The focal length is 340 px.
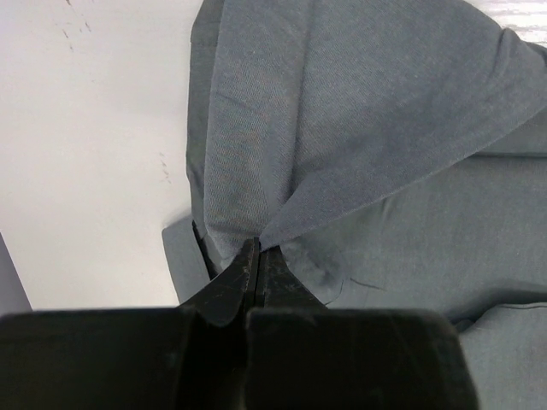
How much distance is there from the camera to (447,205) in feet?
0.71

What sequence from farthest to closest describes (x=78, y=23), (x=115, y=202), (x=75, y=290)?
1. (x=75, y=290)
2. (x=115, y=202)
3. (x=78, y=23)

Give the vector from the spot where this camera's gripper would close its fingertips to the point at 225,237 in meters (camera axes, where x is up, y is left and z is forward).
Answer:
(0.001, 0.022, 0.037)

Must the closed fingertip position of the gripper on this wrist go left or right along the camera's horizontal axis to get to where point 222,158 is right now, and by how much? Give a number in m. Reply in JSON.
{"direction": "left", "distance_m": 0.025}

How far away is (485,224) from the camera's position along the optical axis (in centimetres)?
21.4

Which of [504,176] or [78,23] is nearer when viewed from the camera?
[504,176]

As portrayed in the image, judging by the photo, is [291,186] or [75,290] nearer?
[291,186]

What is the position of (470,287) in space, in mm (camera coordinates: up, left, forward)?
(-55, -138, 235)

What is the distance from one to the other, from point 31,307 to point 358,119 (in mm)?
442

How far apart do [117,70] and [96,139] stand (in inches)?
2.46

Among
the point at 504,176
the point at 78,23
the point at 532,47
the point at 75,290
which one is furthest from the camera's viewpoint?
the point at 75,290

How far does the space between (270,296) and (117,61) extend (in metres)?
0.23

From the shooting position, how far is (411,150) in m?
0.19

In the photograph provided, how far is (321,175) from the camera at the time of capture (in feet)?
0.68

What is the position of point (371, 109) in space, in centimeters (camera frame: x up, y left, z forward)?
(5.9, -5.6, 19.7)

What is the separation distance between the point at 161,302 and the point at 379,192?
25.1 centimetres

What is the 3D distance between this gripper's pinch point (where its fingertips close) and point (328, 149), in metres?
0.09

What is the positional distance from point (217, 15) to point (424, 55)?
0.402 ft

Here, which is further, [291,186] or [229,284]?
[291,186]

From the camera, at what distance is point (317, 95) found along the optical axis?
19.9 cm

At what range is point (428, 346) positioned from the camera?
0.103 feet

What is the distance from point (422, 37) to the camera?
0.18 m

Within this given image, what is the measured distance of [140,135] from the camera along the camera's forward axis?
0.26 meters

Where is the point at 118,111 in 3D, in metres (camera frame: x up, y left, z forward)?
(0.075, 0.121, 0.255)

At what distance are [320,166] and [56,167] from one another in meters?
0.24

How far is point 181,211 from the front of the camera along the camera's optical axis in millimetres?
282

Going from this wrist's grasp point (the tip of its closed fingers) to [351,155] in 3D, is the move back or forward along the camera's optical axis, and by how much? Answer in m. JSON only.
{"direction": "forward", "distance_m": 0.056}
